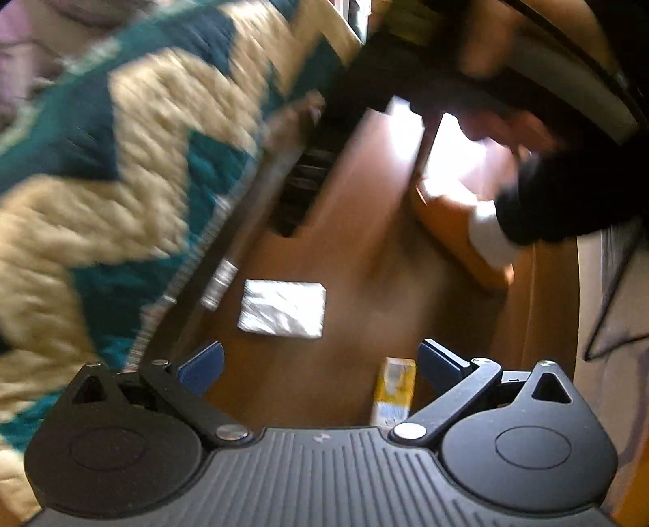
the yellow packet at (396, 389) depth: 387mm
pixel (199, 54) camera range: 204mm
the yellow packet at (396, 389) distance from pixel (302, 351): 156mm
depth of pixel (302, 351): 461mm
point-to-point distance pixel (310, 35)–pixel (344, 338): 462mm
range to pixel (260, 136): 379mm
